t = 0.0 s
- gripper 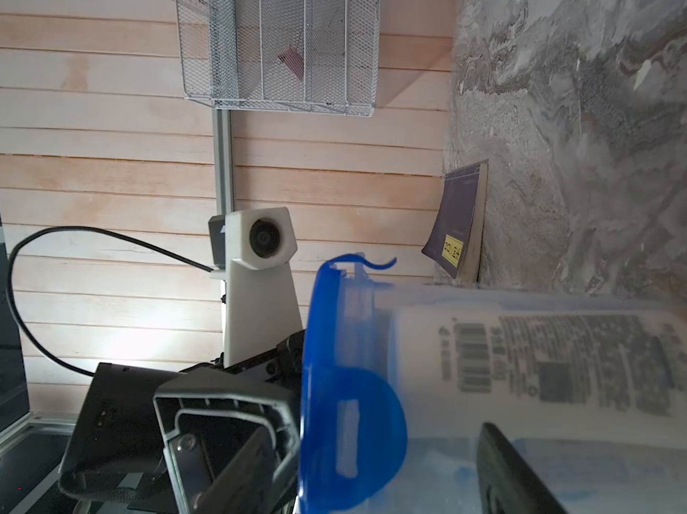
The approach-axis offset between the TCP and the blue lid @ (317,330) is 0.018 metres.
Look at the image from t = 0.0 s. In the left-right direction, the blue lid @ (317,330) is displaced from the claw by 0.019 metres left.
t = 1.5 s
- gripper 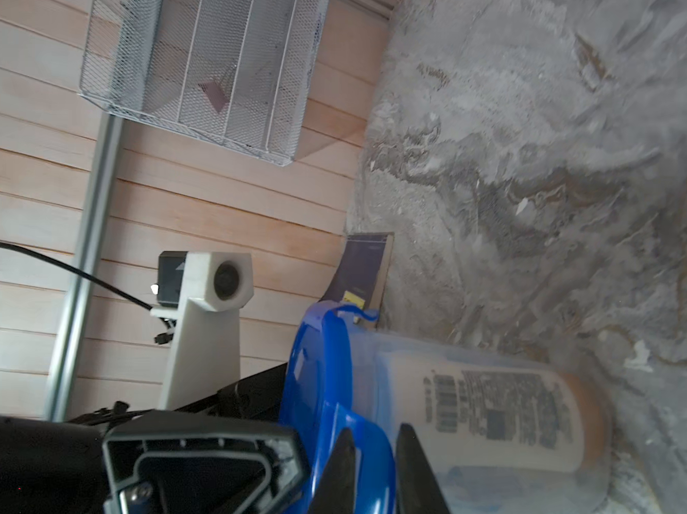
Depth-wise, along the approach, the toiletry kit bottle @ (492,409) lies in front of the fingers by 0.034 metres.
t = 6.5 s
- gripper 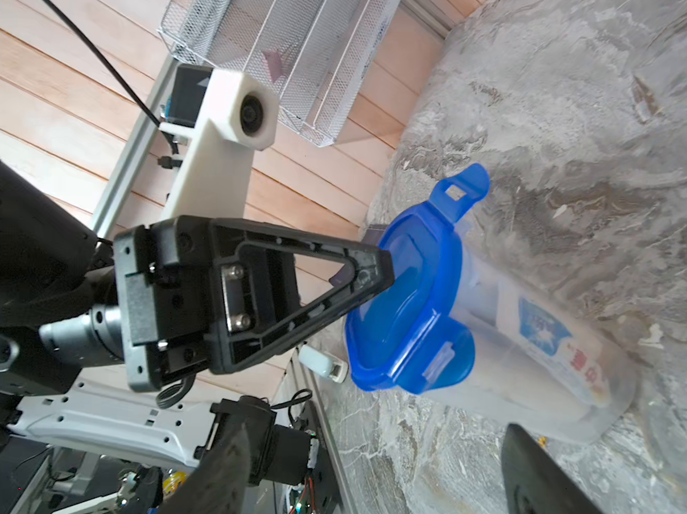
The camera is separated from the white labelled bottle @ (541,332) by 0.166 metres.
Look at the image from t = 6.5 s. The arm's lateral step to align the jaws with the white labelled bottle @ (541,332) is 0.078 metres right.
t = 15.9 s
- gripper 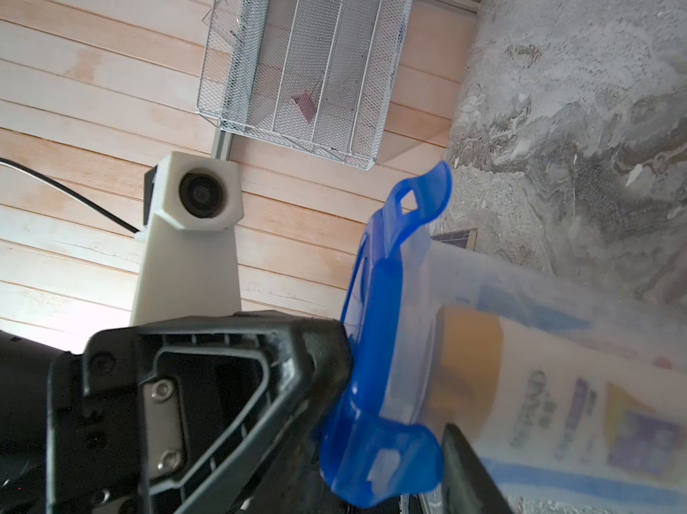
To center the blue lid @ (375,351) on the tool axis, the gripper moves 0.001 metres left and 0.027 metres up.
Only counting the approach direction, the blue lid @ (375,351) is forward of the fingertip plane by 0.005 metres.
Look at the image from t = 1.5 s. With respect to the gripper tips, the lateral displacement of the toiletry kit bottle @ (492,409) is 0.045 metres right.
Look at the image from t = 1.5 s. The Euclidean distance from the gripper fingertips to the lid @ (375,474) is 0.010 metres.
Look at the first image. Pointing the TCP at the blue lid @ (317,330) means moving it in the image up.
